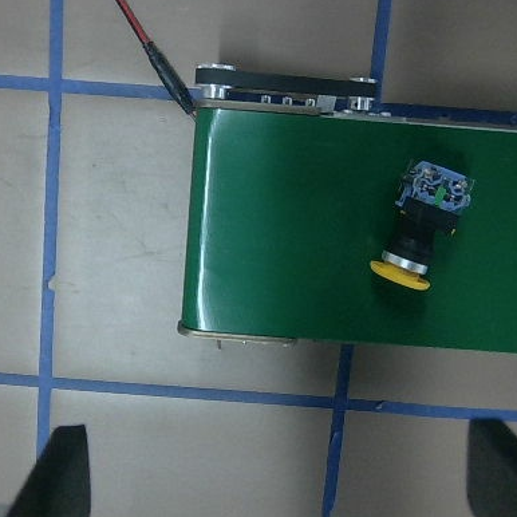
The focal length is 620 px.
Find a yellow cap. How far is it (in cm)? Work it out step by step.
Position in the image: (383, 269)
Opposite edges: (370, 263), (428, 287)
Apparent size = √((428 − 370)² + (287 − 263)²) = 63 px
Actual size ≈ 3.8 cm
Depth = focal length × actual size / apparent size = 620 × 3.8 / 63 = 37.4 cm
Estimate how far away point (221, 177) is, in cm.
40.2
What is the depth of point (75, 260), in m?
0.487
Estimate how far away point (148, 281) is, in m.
0.489
